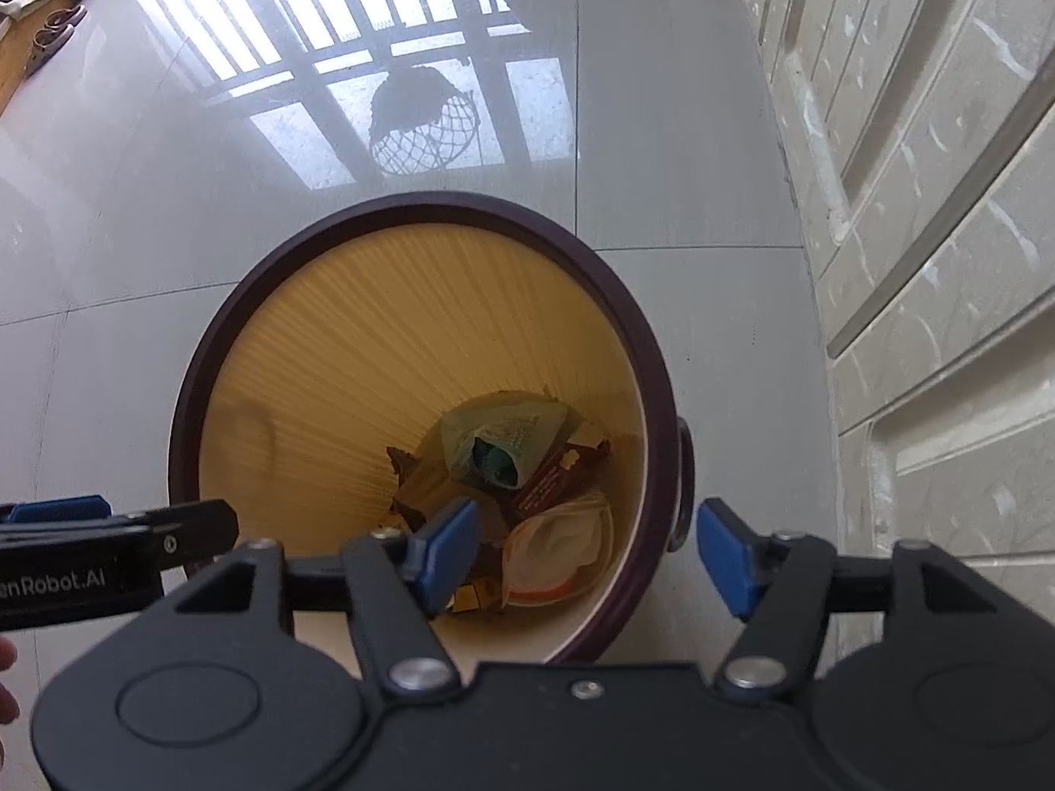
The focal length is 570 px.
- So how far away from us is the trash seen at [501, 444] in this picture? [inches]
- about 16.5 in
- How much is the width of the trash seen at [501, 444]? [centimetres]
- about 8.9 cm
